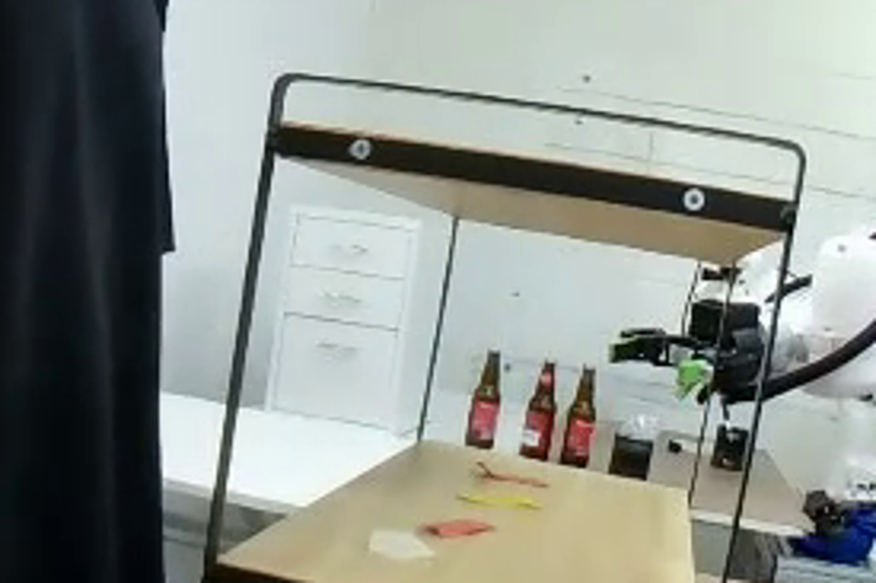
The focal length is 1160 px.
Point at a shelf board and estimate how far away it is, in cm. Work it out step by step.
Position in the image: (476, 186)
Edges: (275, 148), (781, 235)
Size in the image = √((781 - 275)² + (235 - 148)²) = 513 px
True size ≈ 19.9 cm
Depth = focal length × true size / size in the image = 1160 × 19.9 / 513 = 45.0 cm
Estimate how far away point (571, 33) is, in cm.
391.7
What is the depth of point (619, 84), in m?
3.89
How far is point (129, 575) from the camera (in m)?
0.80
